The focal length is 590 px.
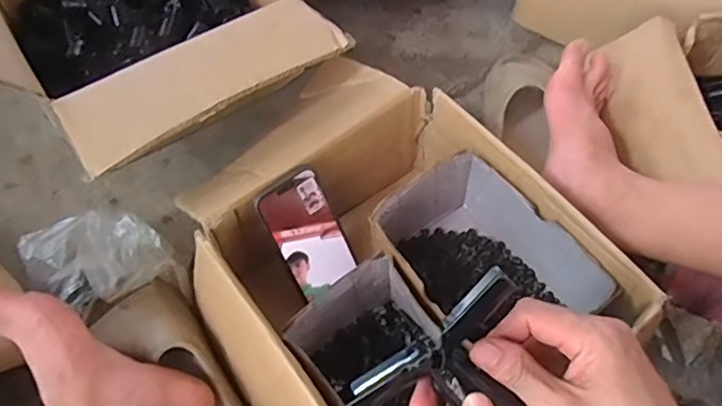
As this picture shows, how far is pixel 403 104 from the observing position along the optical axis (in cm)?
63.3

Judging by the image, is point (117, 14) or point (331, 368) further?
point (117, 14)

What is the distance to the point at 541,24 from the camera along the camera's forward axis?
84.9cm

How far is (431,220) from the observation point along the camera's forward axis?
68.7 cm

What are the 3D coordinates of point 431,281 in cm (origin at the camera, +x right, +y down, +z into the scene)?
(7.5, 8.4, 62.5)

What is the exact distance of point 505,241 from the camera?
66.2 cm

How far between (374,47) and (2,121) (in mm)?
514

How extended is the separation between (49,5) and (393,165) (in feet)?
1.666

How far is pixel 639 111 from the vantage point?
0.663 meters

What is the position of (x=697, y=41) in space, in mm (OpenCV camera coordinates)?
(412, -198, 714)

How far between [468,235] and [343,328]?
0.589 ft

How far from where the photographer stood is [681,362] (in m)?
0.598

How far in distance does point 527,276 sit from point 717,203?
19.6 cm

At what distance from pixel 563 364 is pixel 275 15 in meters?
0.517

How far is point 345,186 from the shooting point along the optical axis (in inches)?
25.64

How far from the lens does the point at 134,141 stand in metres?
0.572

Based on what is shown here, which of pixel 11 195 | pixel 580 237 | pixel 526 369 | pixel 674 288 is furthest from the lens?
pixel 11 195

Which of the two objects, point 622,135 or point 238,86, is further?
point 622,135

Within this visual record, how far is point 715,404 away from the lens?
576 millimetres

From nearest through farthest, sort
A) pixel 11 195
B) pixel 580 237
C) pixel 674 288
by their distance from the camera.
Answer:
pixel 580 237
pixel 674 288
pixel 11 195

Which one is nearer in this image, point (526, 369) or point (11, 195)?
point (526, 369)

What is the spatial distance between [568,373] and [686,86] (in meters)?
0.447

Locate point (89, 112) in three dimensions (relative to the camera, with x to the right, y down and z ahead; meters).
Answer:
(-0.272, -0.091, 0.594)
